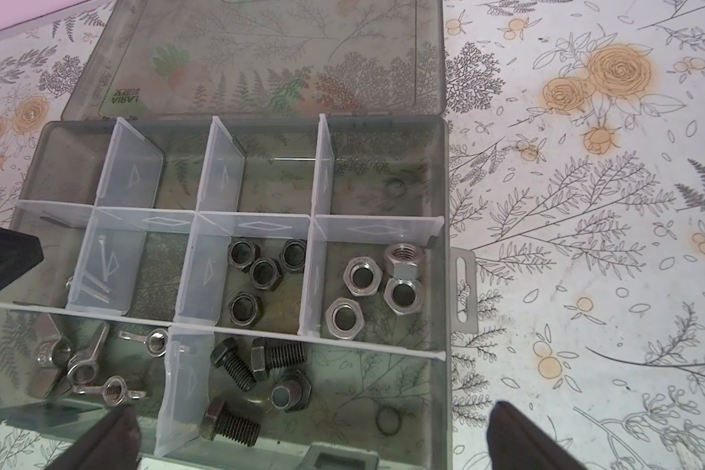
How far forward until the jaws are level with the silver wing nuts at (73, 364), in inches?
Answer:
Around 4.5in forward.
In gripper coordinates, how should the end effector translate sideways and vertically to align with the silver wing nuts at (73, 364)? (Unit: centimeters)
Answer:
The gripper should go 16.6cm left and 10.2cm down.
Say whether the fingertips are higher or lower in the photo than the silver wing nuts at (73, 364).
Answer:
The fingertips are lower in the photo.
